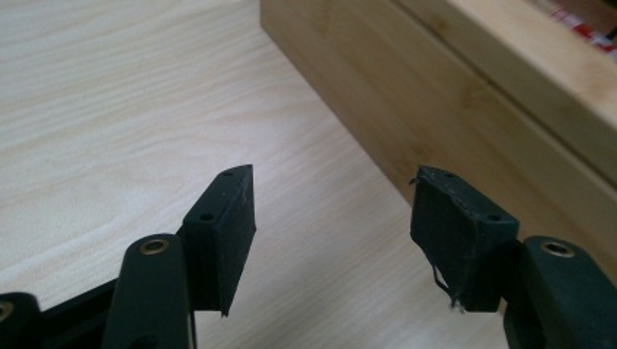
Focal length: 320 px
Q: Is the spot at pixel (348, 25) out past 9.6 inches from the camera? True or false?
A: False.
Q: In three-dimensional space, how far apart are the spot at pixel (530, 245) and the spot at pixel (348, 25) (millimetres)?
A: 111 millimetres.
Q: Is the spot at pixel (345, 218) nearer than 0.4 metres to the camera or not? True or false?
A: True.
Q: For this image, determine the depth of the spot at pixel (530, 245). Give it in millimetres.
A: 65 millimetres.
